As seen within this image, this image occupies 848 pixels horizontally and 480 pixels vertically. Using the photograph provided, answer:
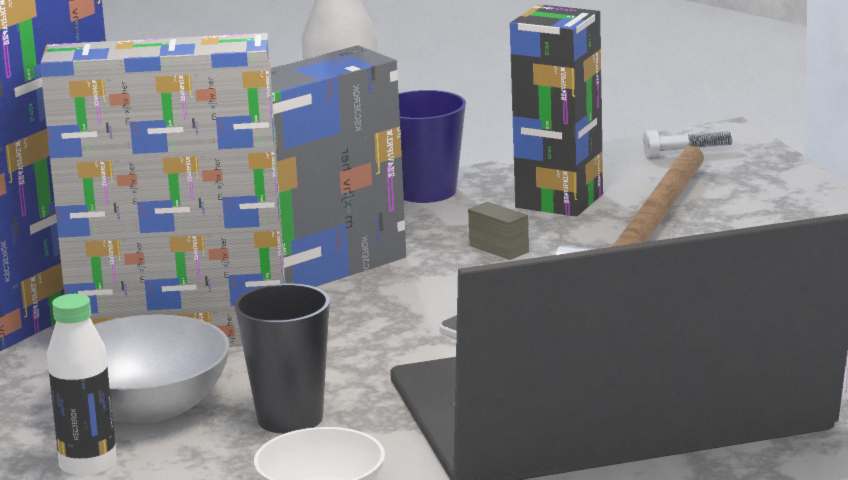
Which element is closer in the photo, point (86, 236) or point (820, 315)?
point (820, 315)

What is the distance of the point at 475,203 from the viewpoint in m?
2.569

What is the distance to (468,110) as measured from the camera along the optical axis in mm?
5346

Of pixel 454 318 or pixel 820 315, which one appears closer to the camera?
pixel 820 315

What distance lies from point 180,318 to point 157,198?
0.357 feet

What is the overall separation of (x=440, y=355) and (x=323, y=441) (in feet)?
0.772

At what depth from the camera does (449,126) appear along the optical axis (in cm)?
254.2

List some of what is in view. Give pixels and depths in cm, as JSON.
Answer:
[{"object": "bolt", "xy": [682, 141], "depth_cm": 266.0}, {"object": "box", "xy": [557, 109], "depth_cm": 248.7}]

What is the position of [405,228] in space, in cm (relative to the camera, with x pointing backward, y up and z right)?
(-251.3, 1.2, -1.9)

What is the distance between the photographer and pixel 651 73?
5.523 m

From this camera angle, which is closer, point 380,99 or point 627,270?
point 627,270

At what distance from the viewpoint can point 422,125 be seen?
253.0 cm

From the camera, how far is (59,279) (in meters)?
2.320

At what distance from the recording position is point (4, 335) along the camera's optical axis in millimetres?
2276

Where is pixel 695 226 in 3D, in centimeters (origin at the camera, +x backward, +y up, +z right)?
(-248.5, 1.3, 27.1)

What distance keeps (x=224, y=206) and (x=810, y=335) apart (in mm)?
544

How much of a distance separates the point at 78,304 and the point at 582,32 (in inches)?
27.04

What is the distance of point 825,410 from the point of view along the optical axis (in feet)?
6.715
